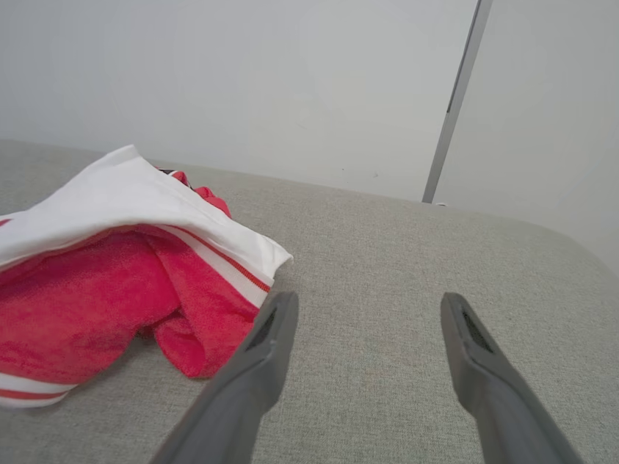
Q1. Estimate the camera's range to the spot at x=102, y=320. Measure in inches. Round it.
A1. It's roughly 7in from the lens.

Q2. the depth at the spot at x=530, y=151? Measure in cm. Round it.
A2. Its depth is about 62cm.

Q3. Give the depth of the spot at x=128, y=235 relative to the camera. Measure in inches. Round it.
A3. Close to 8in.

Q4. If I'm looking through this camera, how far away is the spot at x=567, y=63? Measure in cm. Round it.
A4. That's 54cm.

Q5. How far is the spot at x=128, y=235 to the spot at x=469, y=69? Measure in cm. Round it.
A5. Somewhere around 58cm.

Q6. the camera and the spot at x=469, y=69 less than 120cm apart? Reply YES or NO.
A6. YES.

